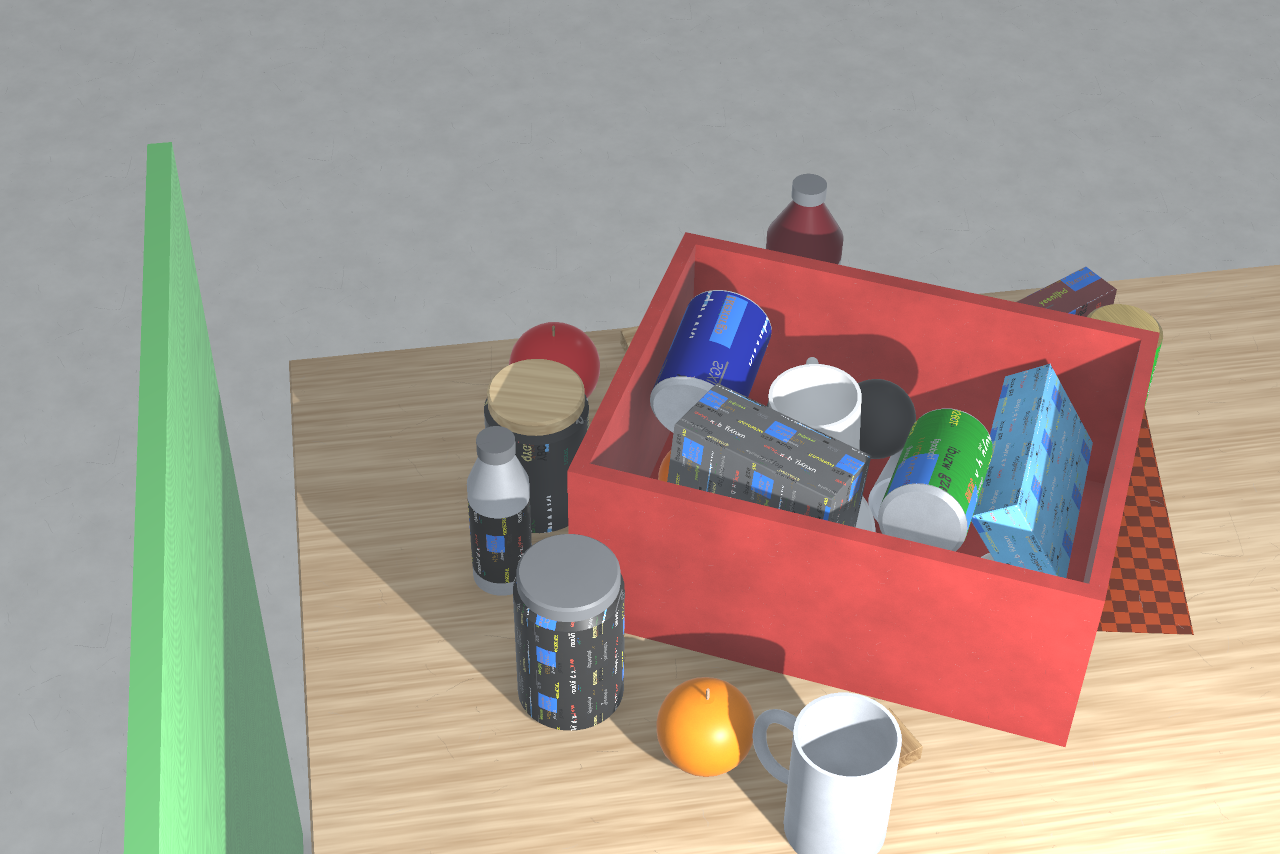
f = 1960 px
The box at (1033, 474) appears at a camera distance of 152 cm.
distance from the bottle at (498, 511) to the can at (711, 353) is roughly 21 cm
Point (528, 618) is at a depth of 142 cm.
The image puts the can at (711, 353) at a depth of 156 cm.
